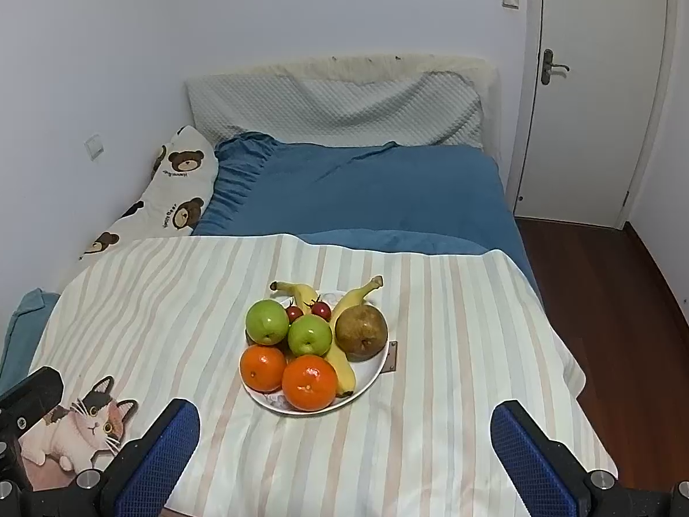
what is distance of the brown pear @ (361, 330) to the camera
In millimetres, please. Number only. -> 424
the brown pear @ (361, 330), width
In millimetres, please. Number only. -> 64
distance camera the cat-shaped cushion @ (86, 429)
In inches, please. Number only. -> 15.3
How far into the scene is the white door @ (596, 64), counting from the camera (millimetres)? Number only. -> 1104
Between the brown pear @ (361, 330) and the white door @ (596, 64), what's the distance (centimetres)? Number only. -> 179.8
